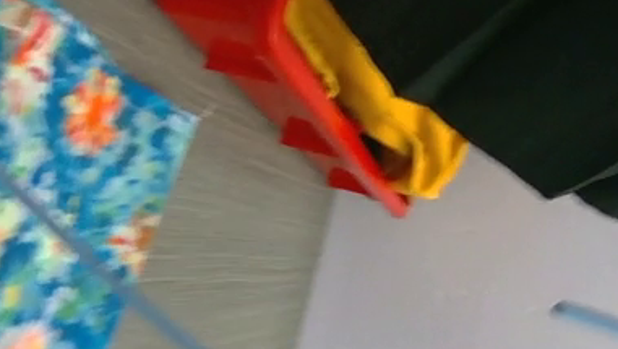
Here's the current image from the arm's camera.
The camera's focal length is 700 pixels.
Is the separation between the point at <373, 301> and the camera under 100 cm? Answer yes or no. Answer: yes
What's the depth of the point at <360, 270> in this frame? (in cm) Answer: The depth is 79.3 cm.
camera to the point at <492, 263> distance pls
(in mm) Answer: Roughly 744 mm from the viewpoint.
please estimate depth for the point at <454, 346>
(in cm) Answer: I'd say 76.4 cm.
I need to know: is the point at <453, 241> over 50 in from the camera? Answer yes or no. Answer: no
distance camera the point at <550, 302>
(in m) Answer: Close to 0.731 m.
